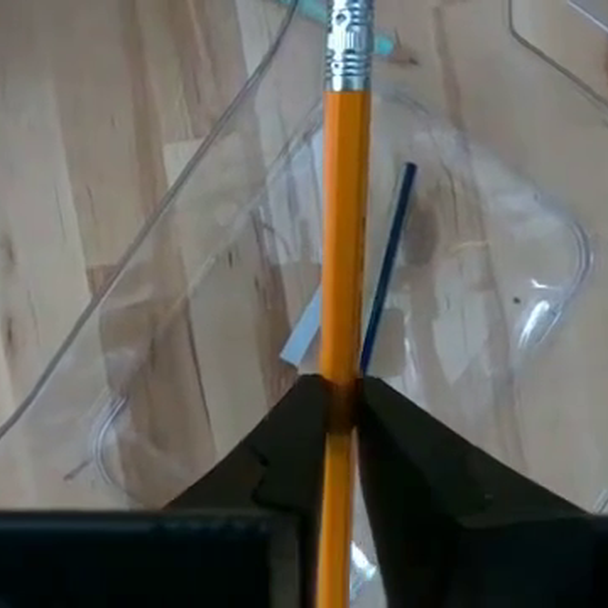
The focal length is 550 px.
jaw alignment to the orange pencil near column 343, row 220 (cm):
left by 0; up by 4
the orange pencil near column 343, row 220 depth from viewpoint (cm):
9
